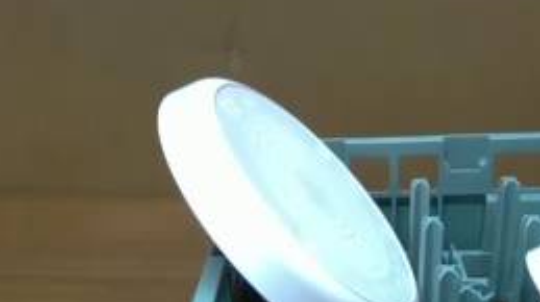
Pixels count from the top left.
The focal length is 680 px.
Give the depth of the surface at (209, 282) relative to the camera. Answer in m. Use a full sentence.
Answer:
In camera coordinates, the surface at (209, 282) has a depth of 0.305 metres.
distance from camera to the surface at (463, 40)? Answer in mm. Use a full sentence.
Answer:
The surface at (463, 40) has a depth from the camera of 569 millimetres.
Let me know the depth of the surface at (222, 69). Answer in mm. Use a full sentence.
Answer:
The surface at (222, 69) has a depth from the camera of 610 millimetres.
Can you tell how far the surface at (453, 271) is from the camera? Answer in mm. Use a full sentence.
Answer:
In camera coordinates, the surface at (453, 271) has a depth of 311 millimetres.
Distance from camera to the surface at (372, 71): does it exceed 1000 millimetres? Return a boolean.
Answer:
False
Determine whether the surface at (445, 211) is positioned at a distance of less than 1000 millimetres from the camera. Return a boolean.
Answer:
True
